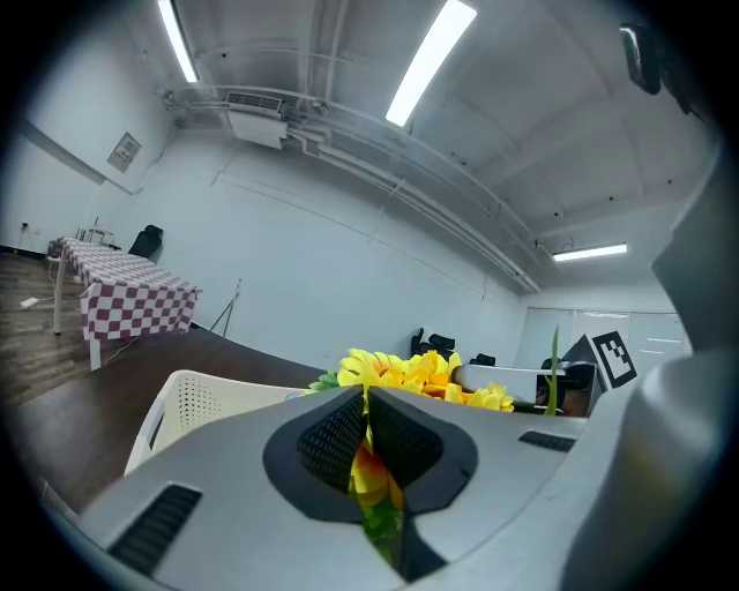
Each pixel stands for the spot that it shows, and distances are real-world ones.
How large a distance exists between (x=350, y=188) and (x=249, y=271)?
1785 mm

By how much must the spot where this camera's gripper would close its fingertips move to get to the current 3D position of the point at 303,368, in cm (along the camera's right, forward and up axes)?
(-29.2, 59.8, -27.6)

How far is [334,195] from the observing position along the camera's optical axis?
222.6 centimetres

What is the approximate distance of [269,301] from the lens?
201.6 centimetres

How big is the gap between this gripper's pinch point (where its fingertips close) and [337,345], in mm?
2250

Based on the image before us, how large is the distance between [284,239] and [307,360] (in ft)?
5.266

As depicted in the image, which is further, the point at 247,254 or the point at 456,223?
the point at 456,223

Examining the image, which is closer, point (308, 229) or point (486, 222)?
point (308, 229)

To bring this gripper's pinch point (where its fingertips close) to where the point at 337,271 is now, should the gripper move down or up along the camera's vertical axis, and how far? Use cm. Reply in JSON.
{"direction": "up", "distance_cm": 34.7}

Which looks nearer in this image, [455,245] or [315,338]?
[315,338]

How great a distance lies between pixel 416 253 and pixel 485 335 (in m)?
2.078

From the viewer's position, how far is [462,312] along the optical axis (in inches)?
108.27

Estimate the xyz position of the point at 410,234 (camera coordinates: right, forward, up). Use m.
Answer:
(0.649, 2.521, 0.901)

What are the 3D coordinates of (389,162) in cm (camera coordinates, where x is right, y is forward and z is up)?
(33.5, 225.7, 200.5)

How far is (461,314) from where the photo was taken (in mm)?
2742

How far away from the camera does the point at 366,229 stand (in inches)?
92.33

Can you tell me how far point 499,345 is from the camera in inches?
117.40

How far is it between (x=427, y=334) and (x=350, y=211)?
7.006 feet

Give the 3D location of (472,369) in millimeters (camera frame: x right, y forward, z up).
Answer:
(96, 138, -70)

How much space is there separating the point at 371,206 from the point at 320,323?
5.900 feet

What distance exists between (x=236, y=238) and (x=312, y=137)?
157.5 centimetres

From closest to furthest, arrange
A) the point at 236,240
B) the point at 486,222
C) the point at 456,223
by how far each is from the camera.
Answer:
the point at 236,240 < the point at 456,223 < the point at 486,222

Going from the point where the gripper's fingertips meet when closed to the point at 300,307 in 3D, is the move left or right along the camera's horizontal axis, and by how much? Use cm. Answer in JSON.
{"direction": "left", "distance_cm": 85.3}

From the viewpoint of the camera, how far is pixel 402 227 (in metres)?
2.488

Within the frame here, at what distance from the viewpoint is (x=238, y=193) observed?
187.5 centimetres

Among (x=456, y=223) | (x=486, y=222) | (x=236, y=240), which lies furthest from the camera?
(x=486, y=222)

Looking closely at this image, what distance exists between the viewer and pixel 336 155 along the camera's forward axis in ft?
5.632
